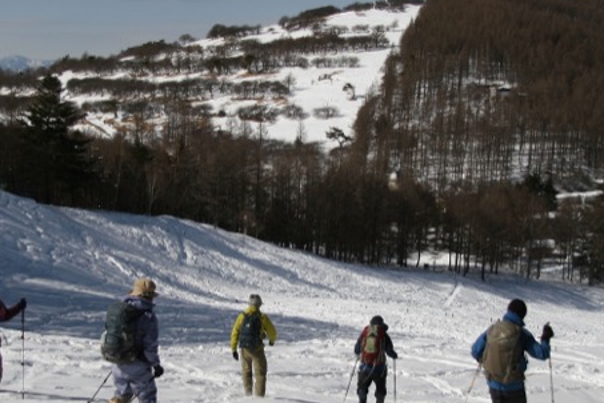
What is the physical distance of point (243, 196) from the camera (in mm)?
60095

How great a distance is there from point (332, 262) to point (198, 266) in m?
12.1

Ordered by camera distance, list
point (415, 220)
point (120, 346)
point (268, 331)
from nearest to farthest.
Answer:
1. point (120, 346)
2. point (268, 331)
3. point (415, 220)

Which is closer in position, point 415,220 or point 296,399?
point 296,399

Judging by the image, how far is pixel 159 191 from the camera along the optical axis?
56721 millimetres

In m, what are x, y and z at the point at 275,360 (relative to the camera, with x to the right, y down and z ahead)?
(-0.69, 4.08, 17.38)

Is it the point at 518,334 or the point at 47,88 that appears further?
the point at 47,88

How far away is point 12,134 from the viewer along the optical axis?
1968 inches

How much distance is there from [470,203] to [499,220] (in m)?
3.56

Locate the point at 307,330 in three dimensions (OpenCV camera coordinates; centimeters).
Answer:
(18, 464, 2454)

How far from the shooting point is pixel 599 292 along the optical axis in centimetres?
5968

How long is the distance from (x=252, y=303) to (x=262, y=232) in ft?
162

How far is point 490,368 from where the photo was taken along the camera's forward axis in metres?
7.85

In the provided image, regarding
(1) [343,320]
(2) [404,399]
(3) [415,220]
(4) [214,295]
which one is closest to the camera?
(2) [404,399]

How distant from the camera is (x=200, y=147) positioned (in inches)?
2478

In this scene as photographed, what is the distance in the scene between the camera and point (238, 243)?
46325 millimetres

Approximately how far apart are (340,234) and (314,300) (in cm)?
2598

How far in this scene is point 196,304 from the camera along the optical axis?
2965cm

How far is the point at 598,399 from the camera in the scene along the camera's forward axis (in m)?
16.5

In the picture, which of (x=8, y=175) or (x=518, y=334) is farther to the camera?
(x=8, y=175)

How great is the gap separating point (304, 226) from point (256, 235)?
17.9 feet

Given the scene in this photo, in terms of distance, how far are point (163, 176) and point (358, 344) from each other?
1913 inches

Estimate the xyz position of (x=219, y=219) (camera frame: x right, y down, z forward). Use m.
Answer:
(-7.06, 1.56, 58.12)
